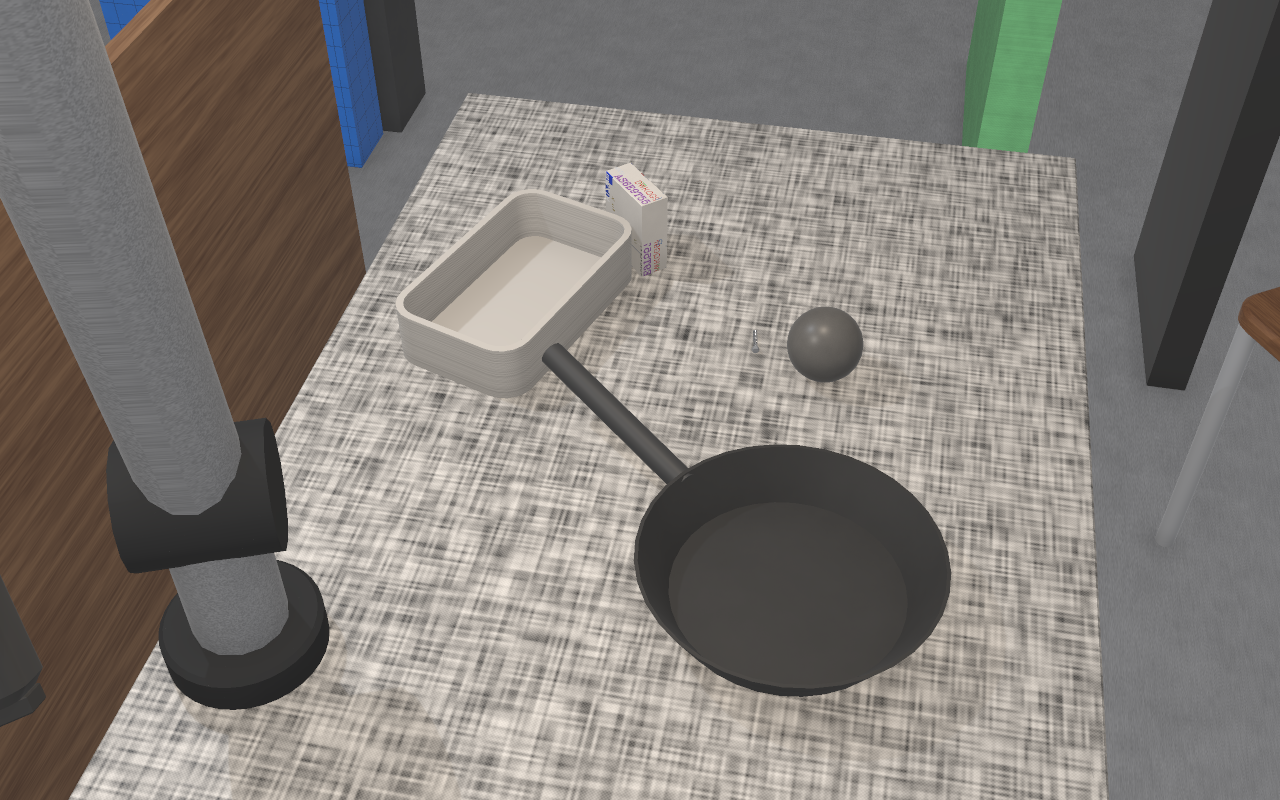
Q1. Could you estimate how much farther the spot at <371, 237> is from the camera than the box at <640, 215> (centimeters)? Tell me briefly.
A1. Approximately 135 centimeters.

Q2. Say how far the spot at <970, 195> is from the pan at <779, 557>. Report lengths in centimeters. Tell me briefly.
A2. 56 centimeters

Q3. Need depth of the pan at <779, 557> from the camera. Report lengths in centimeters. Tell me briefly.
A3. About 109 centimeters.

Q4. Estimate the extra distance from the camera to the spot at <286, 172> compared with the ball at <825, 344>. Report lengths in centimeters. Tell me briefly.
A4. Something like 36 centimeters.

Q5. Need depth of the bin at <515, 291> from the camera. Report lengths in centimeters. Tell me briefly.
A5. 134 centimeters or so.

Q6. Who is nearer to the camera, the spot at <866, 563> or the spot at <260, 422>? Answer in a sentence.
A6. The spot at <260, 422> is in front.

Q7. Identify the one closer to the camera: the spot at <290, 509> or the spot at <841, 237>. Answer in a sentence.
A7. The nearer one is the spot at <290, 509>.

